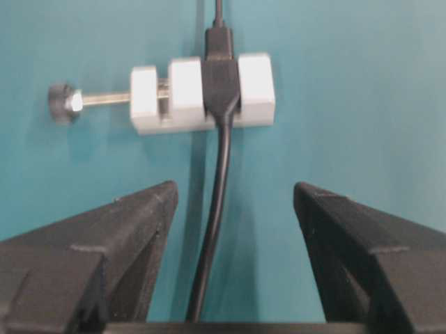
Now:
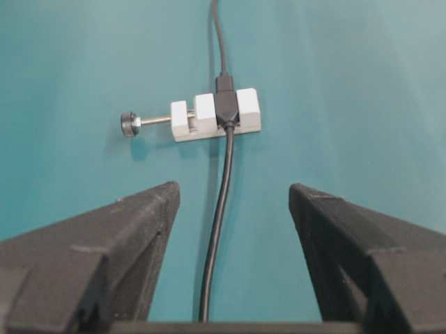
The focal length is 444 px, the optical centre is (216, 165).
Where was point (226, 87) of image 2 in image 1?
[221, 50]
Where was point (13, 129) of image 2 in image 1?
out of view
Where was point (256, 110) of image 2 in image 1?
[269, 97]
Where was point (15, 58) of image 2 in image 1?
out of view
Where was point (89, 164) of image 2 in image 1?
[3, 158]
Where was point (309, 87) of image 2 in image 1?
[348, 52]
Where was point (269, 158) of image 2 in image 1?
[281, 171]
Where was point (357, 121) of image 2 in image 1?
[417, 117]
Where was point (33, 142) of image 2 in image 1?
out of view
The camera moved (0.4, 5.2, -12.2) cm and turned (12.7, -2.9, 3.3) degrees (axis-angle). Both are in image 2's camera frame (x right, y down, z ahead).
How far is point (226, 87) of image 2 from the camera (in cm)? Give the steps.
Match in image 1: (221, 50)
Lens distortion: small
Corrected for the turn = (221, 50) rotated by (-12.7, 2.9, -3.3) degrees = (239, 150)
Shift in y = 150 - 87 = 63 px
Pixels from centre = 150 - 165 = -15 px
Depth = (focal length * move down - pixels from centre * move ahead) / shift = (444 * 5.2 - (-15) * (-12.2)) / 63 = (2308.8 - 183) / 63 = 2125.8 / 63 = 33.7 cm
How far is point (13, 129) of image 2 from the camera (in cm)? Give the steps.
Match in image 1: out of view, so can't triangulate
Depth: about 37.5 cm
